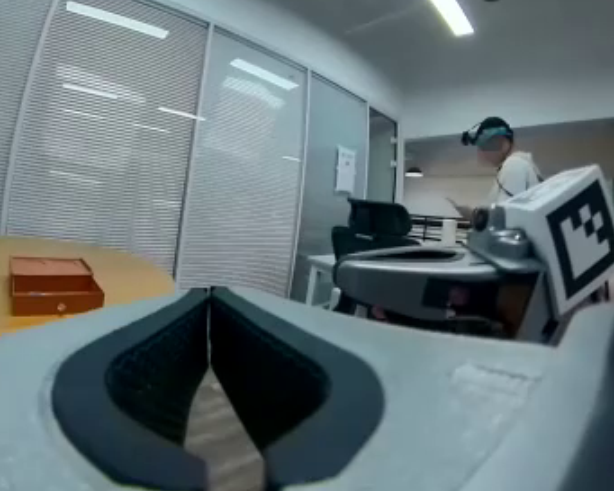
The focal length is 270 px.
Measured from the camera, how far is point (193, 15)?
1315 mm

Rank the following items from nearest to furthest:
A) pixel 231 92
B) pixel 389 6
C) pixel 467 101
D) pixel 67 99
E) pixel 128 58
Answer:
pixel 67 99 < pixel 128 58 < pixel 231 92 < pixel 389 6 < pixel 467 101

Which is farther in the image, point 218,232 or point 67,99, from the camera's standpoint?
point 218,232

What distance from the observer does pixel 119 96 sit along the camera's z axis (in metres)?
1.164

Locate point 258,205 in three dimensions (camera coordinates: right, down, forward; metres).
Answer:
(-0.377, -0.306, 2.150)

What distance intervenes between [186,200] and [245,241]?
61.7cm

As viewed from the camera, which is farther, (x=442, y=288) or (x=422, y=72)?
(x=422, y=72)

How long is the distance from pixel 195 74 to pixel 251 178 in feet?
2.968

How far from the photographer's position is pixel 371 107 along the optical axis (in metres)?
3.207

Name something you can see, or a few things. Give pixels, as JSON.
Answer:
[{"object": "headset", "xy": [494, 130]}]

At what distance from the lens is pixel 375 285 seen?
0.184m

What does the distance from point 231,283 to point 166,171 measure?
3.312 ft

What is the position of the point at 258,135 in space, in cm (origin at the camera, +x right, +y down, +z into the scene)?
(-35.6, -85.6, 200.7)

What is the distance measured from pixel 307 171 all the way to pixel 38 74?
2.247m

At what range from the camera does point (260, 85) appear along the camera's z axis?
1.918 metres

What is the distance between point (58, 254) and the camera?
0.890m

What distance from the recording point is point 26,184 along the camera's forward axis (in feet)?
3.017

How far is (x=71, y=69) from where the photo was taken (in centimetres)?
89.8
